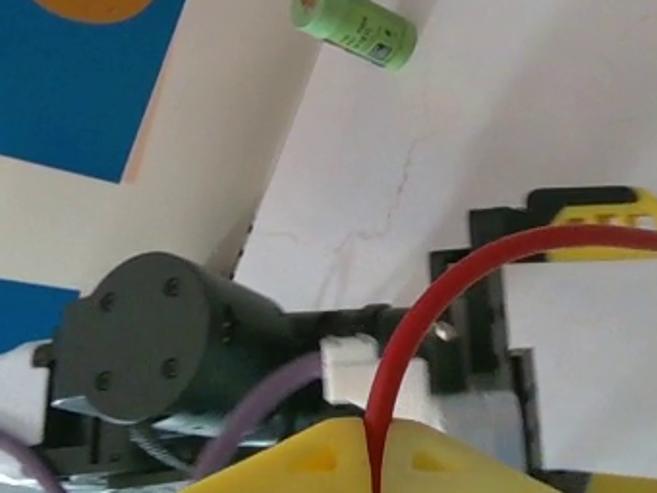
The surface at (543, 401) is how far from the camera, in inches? ~20.0 in
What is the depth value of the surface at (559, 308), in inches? ~20.1 in
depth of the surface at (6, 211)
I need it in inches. ~29.7 in
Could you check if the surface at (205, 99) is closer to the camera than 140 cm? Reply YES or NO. YES
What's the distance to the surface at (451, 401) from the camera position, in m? ~0.208 m
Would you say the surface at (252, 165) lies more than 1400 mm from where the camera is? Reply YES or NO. NO
